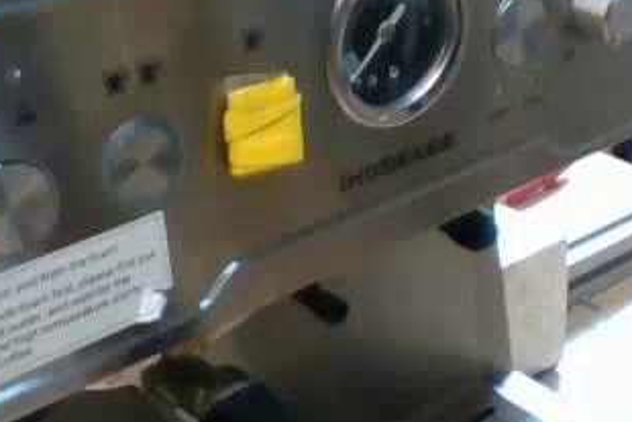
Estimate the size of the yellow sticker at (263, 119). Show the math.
True size ~ 2.0 cm
Opposite edges: (257, 81), (271, 168)
Size in the image = sqrt((271 - 257)**2 + (168 - 81)**2) = 88 px
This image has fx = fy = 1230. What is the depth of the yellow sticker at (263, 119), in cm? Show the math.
Depth = focal length * true size / size in the image = 1230 * 2.0 / 88 = 28.0 cm
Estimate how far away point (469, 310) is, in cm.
52.3
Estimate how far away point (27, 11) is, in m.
0.227
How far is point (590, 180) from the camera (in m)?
0.840
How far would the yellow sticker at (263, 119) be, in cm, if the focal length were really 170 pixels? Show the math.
Depth = focal length * true size / size in the image = 170 * 2.0 / 88 = 3.9 cm
